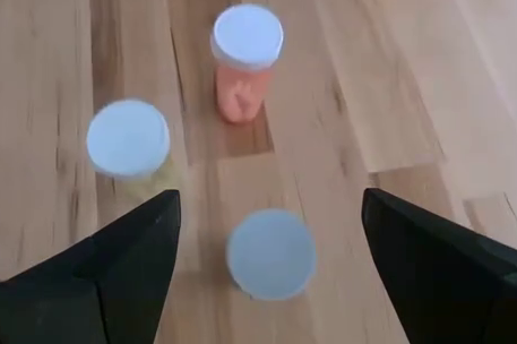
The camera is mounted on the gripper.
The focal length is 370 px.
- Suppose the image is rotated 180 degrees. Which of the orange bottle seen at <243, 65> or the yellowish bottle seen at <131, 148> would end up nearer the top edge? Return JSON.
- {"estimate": "the yellowish bottle"}
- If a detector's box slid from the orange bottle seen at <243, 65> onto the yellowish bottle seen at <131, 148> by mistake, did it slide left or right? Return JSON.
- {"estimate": "left"}
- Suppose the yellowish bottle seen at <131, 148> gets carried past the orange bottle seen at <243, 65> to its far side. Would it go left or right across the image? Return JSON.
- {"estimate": "right"}
